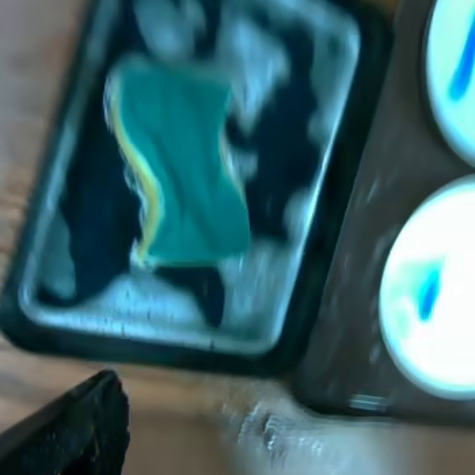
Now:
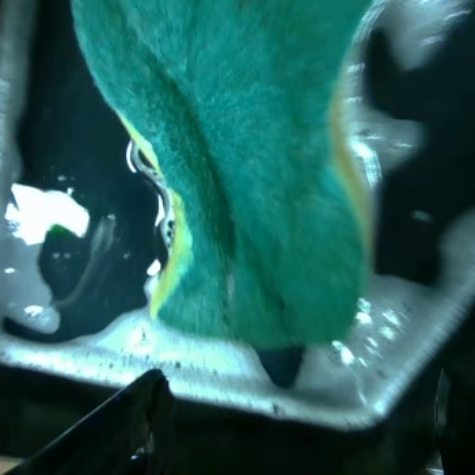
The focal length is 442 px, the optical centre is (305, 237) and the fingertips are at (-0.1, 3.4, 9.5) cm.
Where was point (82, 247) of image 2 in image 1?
[94, 234]
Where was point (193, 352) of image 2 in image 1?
[157, 303]
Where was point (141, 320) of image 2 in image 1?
[126, 281]
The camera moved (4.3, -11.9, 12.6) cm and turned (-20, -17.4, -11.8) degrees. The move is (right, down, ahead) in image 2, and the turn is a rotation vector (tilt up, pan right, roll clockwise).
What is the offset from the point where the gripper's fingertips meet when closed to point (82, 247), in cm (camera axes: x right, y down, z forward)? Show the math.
Same point in image 1: (94, 234)
Lens distortion: small
Without the rotation = (94, 234) rotated by (20, 17.4, 11.8) degrees = (253, 50)
Shift in y = 50 - 247 = -197 px
Pixels from centre = 50 - 237 = -187 px
Depth = (focal length · move down - pixels from centre · move ahead) / shift = (442 · (-11.9) - (-187) · 12.6) / (-197) = (-5259.8 - (-2356.2)) / (-197) = -2903.6 / (-197) = 14.7 cm
Right of the camera = (x - centre x) · depth / focal length = (82 - 305) · 14.7 / 442 = -7.4 cm
Down from the camera = (y - centre y) · depth / focal length = (247 - 237) · 14.7 / 442 = 0.3 cm
Offset = (right, down, depth) - fingertips = (-7.4, 0.3, 14.7) - (-0.1, 3.4, 9.5) = (-7.3, -3.1, 5.2) cm
Would the fingertips close on that exact spot? no
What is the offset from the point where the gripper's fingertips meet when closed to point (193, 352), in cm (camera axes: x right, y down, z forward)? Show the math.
Same point in image 1: (157, 303)
Lens distortion: small
Without the rotation = (157, 303) rotated by (20, 17.4, 11.8) degrees = (301, 130)
Shift in y = 130 - 352 = -222 px
Pixels from centre = 130 - 237 = -107 px
Depth = (focal length · move down - pixels from centre · move ahead) / shift = (442 · (-11.9) - (-107) · 12.6) / (-222) = (-5259.8 - (-1348.2)) / (-222) = -3911.6 / (-222) = 17.6 cm
Right of the camera = (x - centre x) · depth / focal length = (193 - 305) · 17.6 / 442 = -4.5 cm
Down from the camera = (y - centre y) · depth / focal length = (352 - 237) · 17.6 / 442 = 4.6 cm
Offset = (right, down, depth) - fingertips = (-4.5, 4.6, 17.6) - (-0.1, 3.4, 9.5) = (-4.4, 1.2, 8.1) cm
Would the fingertips close on that exact spot? no
